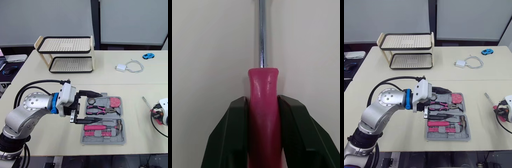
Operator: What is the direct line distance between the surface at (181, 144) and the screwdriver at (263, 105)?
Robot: 0.055 metres.
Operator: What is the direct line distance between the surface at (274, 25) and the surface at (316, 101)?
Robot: 0.057 metres.
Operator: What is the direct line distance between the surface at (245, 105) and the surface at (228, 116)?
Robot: 0.015 metres.
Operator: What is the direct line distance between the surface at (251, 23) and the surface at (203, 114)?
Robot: 0.068 metres.
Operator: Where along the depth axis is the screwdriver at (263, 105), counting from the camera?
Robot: 0.084 metres.
